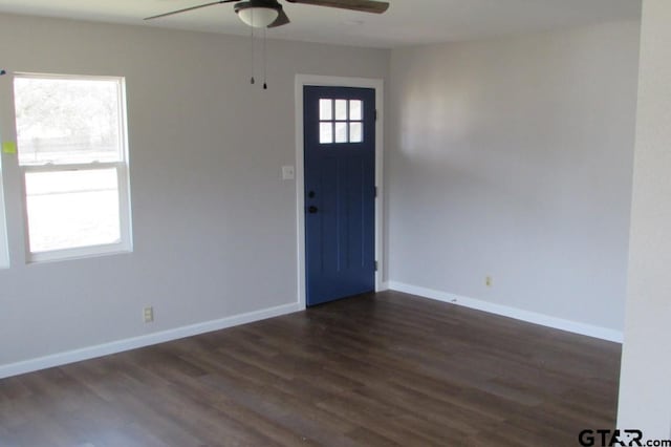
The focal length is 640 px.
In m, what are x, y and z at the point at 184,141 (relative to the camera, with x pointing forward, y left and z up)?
(5.05, 1.19, 0.65)

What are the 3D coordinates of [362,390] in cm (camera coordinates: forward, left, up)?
(411, -17, -107)

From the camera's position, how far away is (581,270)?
516 centimetres

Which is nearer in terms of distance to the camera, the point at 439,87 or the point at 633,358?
the point at 633,358

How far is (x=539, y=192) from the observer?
5.36 meters

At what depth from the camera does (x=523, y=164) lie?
5.44 metres

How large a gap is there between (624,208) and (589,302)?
815 mm

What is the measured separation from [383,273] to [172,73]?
295 cm

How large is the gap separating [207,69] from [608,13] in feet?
9.79

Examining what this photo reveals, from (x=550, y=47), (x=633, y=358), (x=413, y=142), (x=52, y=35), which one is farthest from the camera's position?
(x=413, y=142)

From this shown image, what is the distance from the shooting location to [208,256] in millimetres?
5301

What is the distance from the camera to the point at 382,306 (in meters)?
6.04

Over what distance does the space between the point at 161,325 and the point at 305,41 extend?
2727mm

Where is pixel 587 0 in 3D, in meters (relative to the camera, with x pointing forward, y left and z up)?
(3.87, -1.52, 1.34)

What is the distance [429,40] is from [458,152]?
1.05 metres

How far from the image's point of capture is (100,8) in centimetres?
401

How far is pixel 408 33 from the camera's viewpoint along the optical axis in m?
5.18

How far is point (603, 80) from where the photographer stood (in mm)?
4855

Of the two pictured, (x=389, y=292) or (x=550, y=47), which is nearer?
(x=550, y=47)

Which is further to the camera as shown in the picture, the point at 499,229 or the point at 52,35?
the point at 499,229

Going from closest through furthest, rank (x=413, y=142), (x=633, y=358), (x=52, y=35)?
(x=633, y=358), (x=52, y=35), (x=413, y=142)

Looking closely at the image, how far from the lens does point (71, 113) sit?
4.57m

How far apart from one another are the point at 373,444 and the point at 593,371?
6.11ft
